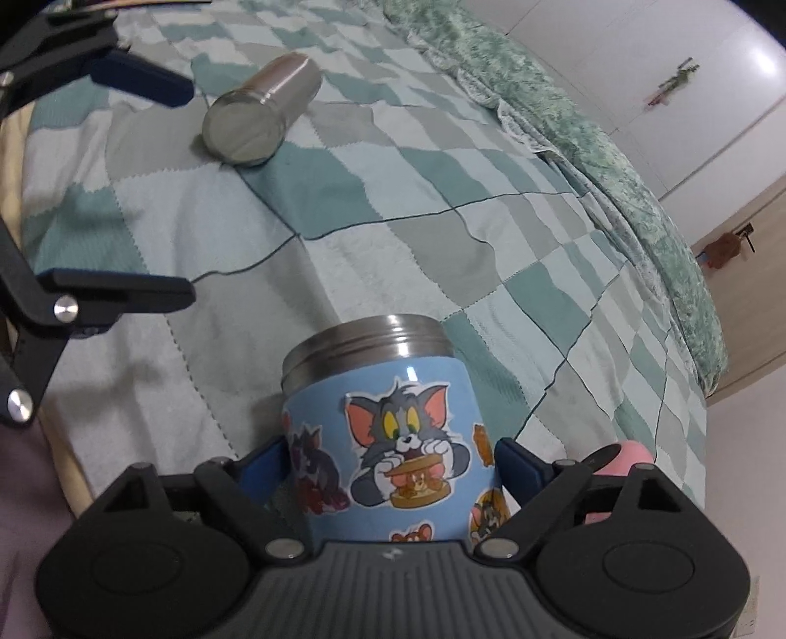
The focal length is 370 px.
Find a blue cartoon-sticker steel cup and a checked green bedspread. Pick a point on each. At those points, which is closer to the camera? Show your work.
Blue cartoon-sticker steel cup: at (393, 437), depth ≈ 10.1 cm
Checked green bedspread: at (442, 236), depth ≈ 32.4 cm
Comparison: 10.1 < 32.4
Closer to the camera: blue cartoon-sticker steel cup
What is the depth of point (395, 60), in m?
0.591
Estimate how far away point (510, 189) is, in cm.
48.1
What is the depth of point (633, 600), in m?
0.037
